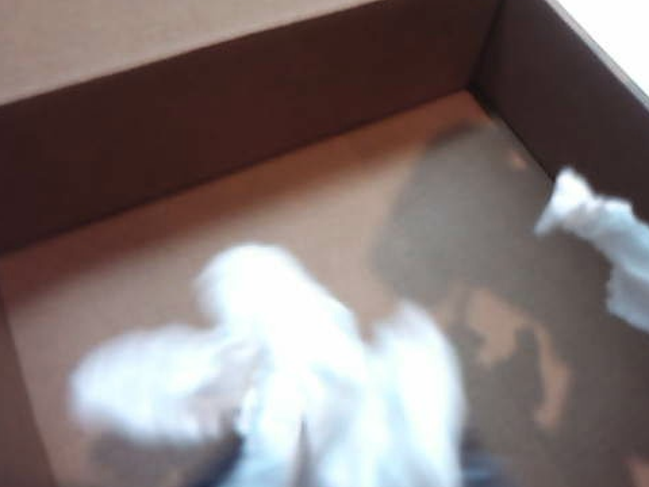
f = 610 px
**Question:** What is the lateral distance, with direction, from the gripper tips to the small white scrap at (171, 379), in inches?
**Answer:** Just about 2.6in left.

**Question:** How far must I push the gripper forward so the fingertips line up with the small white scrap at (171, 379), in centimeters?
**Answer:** Still 7.4cm.

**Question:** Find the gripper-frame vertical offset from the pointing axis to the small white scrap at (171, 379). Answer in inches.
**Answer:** The gripper should go 2.3in down.

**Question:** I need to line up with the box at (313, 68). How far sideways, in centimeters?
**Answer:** It's 2.8cm left.

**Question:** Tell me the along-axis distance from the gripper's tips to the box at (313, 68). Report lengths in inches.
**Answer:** Something like 5.6in.

